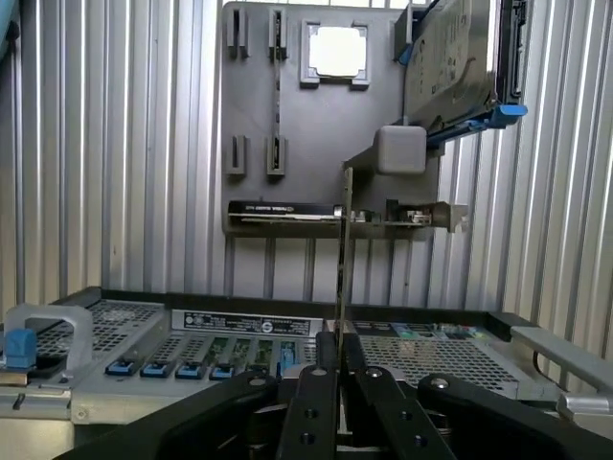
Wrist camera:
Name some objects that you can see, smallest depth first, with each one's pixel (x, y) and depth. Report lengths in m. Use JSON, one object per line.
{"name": "metal server chassis", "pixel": [48, 417], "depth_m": 0.202}
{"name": "hard disk drive", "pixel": [465, 62], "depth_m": 0.240}
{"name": "grey metal mounting panel", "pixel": [324, 126], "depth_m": 0.355}

